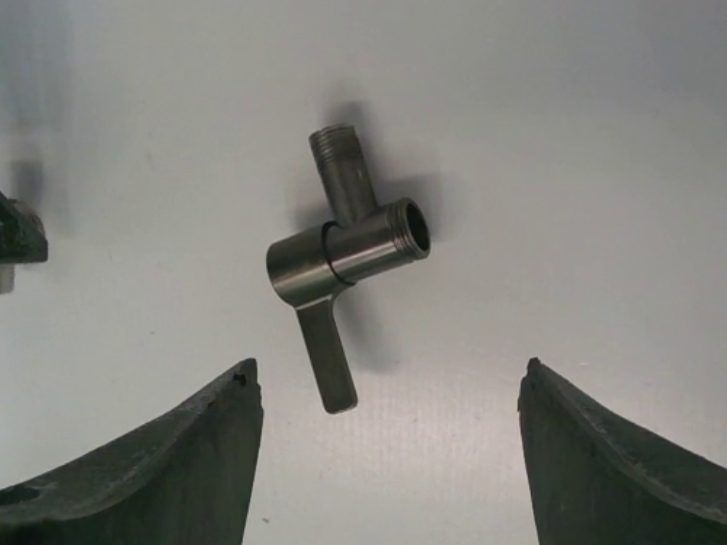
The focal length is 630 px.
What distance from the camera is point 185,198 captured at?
1.030 feet

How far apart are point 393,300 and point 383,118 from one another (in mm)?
76

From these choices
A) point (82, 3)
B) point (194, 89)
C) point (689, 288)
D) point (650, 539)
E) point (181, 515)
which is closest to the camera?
point (650, 539)

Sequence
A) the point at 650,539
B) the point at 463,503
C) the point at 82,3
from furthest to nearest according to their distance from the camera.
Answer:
the point at 82,3 → the point at 463,503 → the point at 650,539

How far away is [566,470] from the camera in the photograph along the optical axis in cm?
10.4

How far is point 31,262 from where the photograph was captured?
33.5 centimetres

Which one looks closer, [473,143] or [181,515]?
[181,515]

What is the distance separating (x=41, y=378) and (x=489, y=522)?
0.28m

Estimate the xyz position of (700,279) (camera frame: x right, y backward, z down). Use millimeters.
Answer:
(120, -217, 3)

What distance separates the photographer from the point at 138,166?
0.32 metres

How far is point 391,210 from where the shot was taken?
0.24m

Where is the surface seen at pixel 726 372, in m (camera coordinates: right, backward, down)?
(0.131, -0.217, 0.036)

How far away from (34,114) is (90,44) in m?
0.06

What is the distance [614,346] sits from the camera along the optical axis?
23.4cm

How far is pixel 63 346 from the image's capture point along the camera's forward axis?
0.37 m

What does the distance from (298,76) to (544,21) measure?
0.10 m

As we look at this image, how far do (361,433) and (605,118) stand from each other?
0.17 m

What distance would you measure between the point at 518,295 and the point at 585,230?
36 millimetres

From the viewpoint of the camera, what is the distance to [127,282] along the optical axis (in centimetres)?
34.1

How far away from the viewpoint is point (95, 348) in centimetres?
36.0

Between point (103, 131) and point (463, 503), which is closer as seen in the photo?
point (463, 503)

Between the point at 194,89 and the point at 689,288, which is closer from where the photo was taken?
the point at 689,288

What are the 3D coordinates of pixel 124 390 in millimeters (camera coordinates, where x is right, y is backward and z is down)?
(-134, -355, 66)
